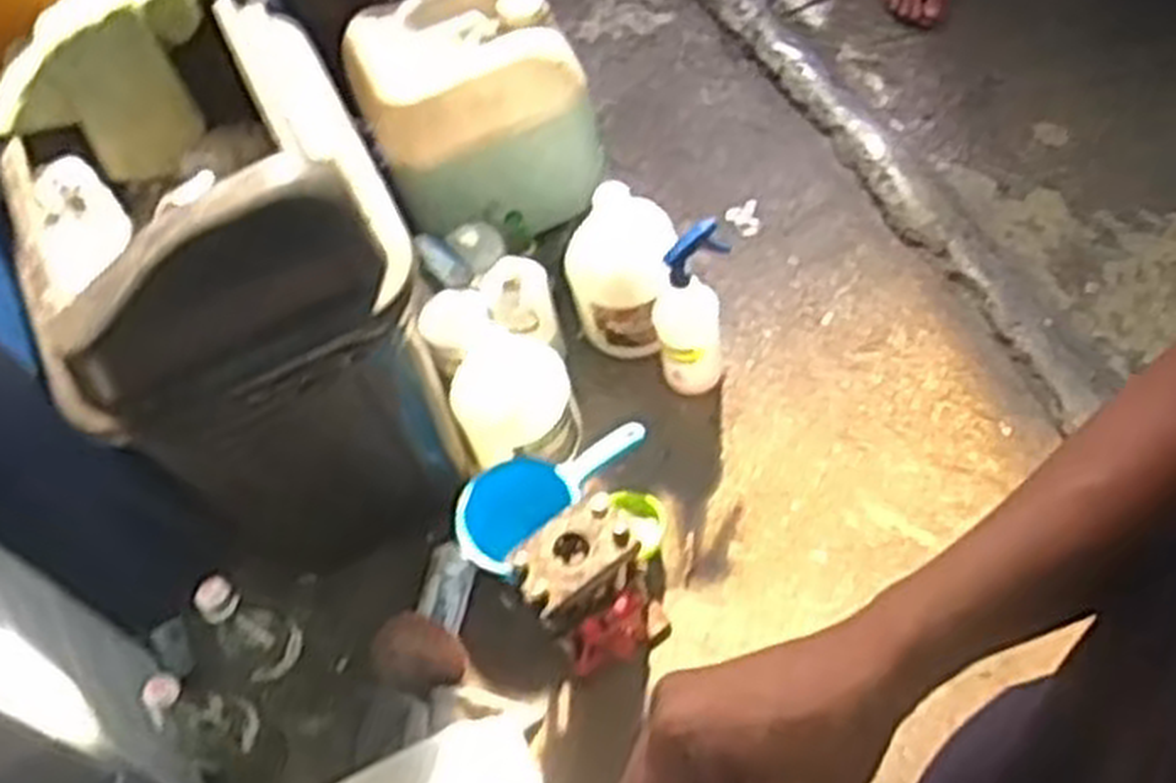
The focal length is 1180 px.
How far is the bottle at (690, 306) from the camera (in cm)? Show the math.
Opposite edges: (697, 221), (689, 397)
True size ≈ 24.0 cm
Apparent size = √((697 - 689)² + (397 - 221)²) = 176 px
Depth = focal length · true size / apparent size = 1180 · 24.0 / 176 = 160.9 cm
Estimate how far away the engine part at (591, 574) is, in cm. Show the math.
Opposite edges: (563, 511), (654, 647)
True size ≈ 19.6 cm
Apparent size = √((654 - 563)² + (647 - 511)²) = 164 px
Depth = focal length · true size / apparent size = 1180 · 19.6 / 164 = 141.0 cm
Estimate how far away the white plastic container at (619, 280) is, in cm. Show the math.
Opposite edges: (631, 188), (602, 352)
True size ≈ 23.1 cm
Apparent size = √((631 - 602)² + (352 - 188)²) = 167 px
Depth = focal length · true size / apparent size = 1180 · 23.1 / 167 = 163.2 cm
